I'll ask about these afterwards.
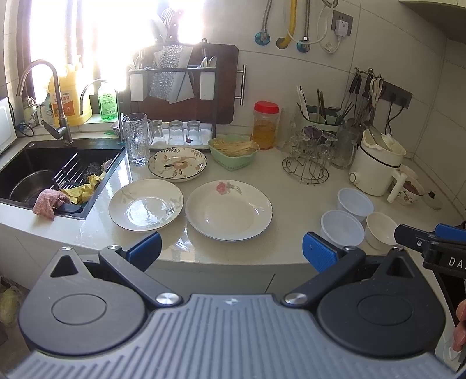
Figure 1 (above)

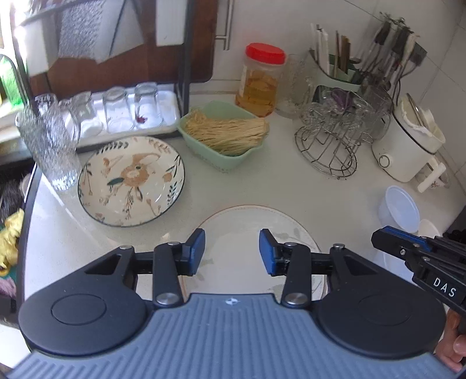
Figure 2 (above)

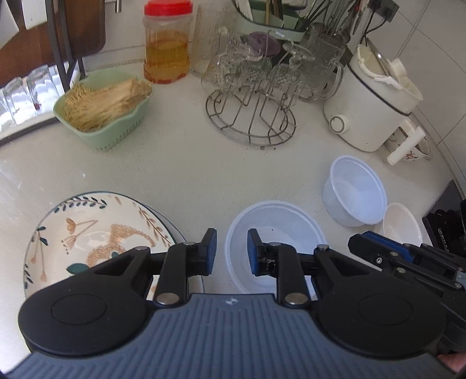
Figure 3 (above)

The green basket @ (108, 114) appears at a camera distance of 23.9 centimetres.
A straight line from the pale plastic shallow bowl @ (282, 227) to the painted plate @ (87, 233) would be 22.3 centimetres long.
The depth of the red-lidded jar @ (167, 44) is 33.6 centimetres.
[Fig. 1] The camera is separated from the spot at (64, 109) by 72.7 centimetres.
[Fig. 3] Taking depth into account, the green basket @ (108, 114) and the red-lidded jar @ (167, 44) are 20.0 centimetres apart.
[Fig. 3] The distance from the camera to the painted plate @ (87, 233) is 19.5 centimetres.
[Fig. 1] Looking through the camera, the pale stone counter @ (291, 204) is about 58.5 centimetres away.
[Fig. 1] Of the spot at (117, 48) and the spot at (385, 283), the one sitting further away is the spot at (117, 48).
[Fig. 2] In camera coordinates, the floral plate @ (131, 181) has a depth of 34.1 centimetres.
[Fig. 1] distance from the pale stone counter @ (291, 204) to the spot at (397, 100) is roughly 80.1 centimetres
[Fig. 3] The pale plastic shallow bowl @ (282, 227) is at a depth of 25.0 centimetres.
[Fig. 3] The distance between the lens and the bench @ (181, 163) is 30.2 centimetres.
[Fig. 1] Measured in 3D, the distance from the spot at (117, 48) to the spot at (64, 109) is 36.5 centimetres.
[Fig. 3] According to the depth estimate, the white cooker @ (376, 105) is 31.7 centimetres from the camera.
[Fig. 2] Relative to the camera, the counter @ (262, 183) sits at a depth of 39.3 centimetres.
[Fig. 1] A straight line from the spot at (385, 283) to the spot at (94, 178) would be 73.1 centimetres long.
